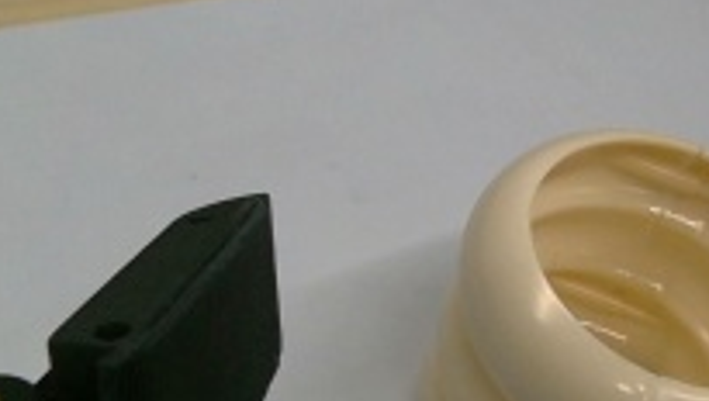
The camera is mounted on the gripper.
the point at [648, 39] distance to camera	15.9in
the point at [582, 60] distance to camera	15.1in
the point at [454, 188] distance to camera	12.4in
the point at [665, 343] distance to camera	8.5in
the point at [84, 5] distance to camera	15.9in
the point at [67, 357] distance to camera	2.9in
